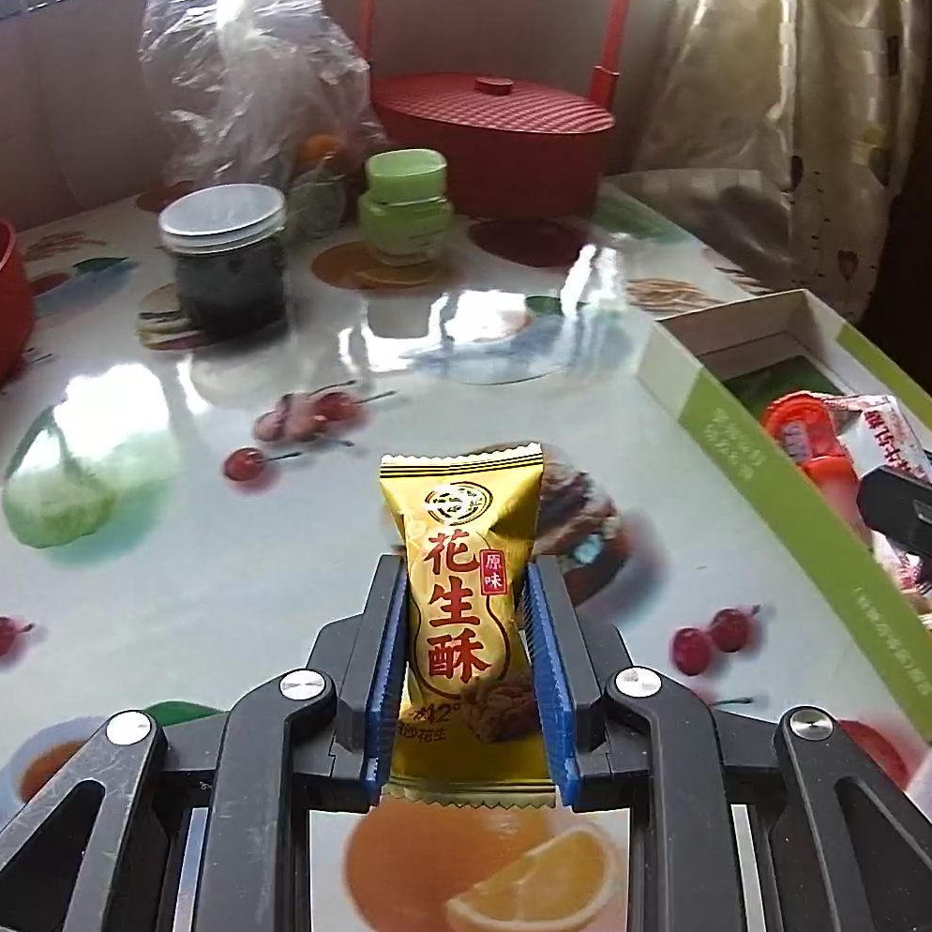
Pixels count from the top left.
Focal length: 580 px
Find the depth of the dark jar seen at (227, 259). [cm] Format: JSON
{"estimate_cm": 27.8}
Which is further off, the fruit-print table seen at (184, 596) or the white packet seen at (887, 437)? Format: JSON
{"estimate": "fruit-print table"}
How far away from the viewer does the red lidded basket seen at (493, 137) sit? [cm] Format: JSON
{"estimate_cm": 37.7}
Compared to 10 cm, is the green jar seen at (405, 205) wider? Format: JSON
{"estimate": false}
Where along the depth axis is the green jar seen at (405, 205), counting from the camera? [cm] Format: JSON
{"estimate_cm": 33.5}
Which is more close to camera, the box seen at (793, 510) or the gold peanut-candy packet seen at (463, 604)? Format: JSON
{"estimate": "gold peanut-candy packet"}
